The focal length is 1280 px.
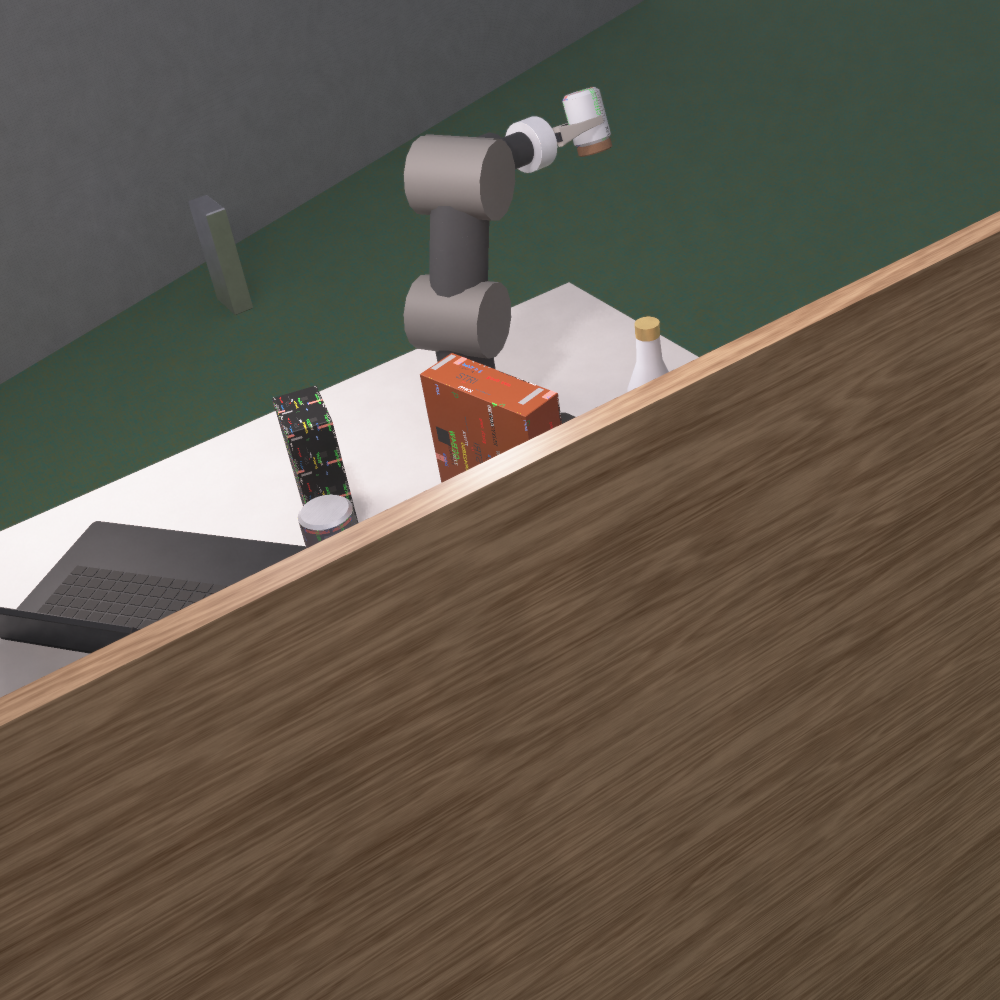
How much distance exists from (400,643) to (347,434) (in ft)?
3.727

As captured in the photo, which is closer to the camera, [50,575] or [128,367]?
[50,575]

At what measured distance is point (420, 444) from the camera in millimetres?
1808

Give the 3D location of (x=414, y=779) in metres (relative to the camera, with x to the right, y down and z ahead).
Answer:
(-0.054, 0.177, 0.806)

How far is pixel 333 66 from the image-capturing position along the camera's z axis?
4.688m

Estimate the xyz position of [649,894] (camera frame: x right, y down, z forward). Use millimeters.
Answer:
(121, 318, 1029)

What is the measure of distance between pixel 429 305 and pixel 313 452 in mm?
279

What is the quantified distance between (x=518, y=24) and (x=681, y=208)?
64.70 inches

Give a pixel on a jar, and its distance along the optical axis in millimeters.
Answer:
(585, 111), 1997 millimeters

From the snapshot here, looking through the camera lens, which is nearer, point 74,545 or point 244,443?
point 74,545

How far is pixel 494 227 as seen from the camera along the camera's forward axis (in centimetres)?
438.7

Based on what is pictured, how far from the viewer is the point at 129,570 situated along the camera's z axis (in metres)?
1.646

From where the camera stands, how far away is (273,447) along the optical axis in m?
1.852

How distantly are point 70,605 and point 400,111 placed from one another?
3819mm

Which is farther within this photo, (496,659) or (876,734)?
(876,734)

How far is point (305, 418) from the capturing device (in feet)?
5.165

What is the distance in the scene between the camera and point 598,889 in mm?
984

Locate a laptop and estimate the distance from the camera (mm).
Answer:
[130, 583], 1625 mm

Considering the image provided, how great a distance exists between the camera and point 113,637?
1346 mm
